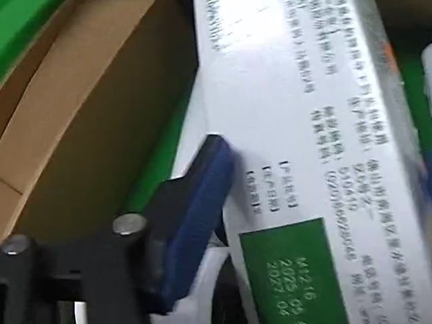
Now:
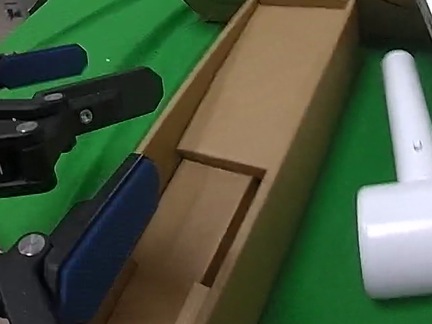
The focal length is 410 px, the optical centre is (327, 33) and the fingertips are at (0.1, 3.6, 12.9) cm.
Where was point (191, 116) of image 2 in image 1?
[3, 129]
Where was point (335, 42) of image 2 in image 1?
[124, 42]
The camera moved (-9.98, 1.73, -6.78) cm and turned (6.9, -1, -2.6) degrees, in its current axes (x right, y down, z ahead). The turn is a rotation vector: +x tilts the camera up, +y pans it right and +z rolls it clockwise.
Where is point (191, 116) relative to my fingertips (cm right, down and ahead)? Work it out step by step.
Match in image 1: (3, 129)
Lens distortion: too large to triangulate
Estimated depth ≈ 21.4 cm
Right of the camera ≈ -7.5 cm
Down from the camera ≈ 4.6 cm
From the fingertips = (right, down, depth) - fingertips = (-7.5, 4.6, 21.4) - (0.1, 3.6, 12.9) = (-7.6, 1.0, 8.5) cm
Between the fingers? no
